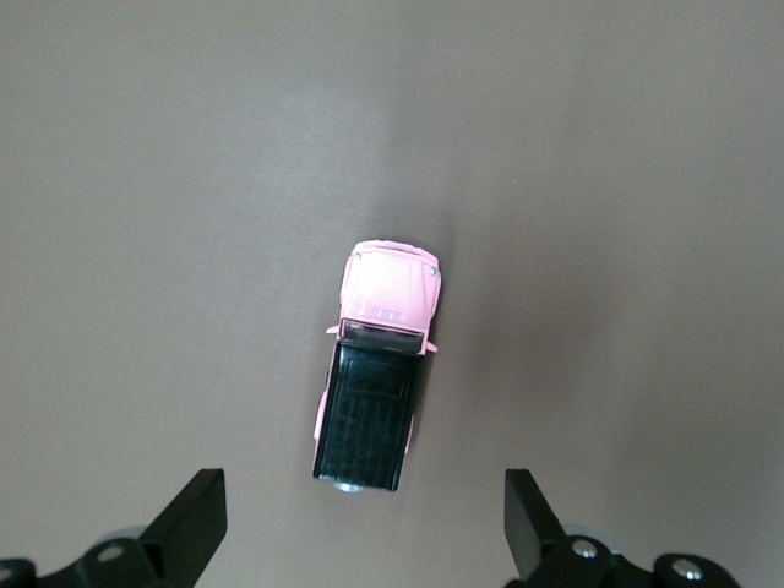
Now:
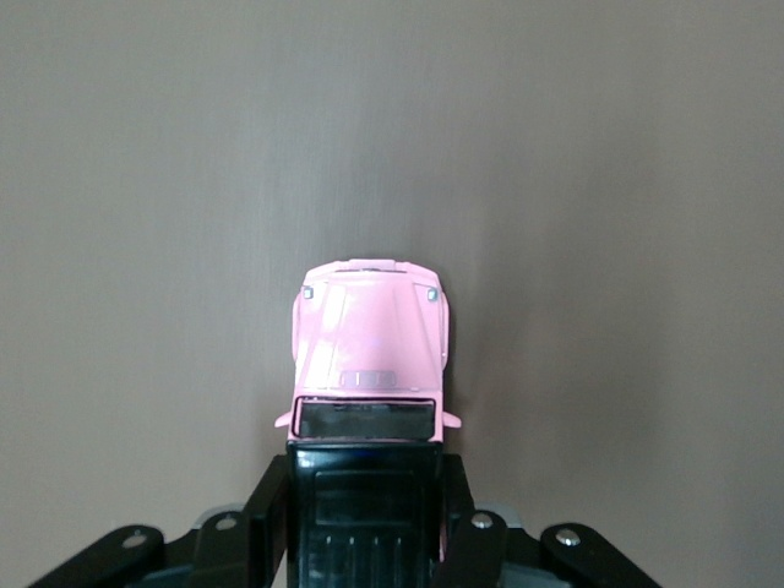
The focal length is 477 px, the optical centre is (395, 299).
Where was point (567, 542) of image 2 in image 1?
on the gripper
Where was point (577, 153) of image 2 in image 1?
[498, 339]
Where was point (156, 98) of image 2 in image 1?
[243, 268]
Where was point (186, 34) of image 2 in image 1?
[268, 231]
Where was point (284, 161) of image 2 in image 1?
[319, 318]
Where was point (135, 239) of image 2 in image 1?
[219, 352]
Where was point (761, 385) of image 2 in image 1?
[585, 488]
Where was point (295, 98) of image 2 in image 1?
[331, 281]
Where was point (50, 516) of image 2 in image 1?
[145, 509]
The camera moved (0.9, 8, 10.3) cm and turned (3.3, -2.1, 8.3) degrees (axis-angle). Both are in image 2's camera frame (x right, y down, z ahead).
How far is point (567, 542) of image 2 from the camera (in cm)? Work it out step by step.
Match in image 1: it moves with the camera, so can't triangulate
Depth ~ 10.4 cm
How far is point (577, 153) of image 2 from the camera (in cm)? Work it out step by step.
Match in image 1: (498, 339)
Lens distortion: small
Without the rotation = (498, 339) rotated by (-3.3, 2.1, -8.3) degrees = (524, 350)
Disparity in y = 350 - 153 = 197 px
Pixels from centre = 350 - 299 = 51 px
Depth = (focal length * move down - pixels from centre * move ahead) / disparity = (477 * 8 - 51 * 10.3) / 197 = (3816 - 525.3) / 197 = 3290.7 / 197 = 16.7 cm
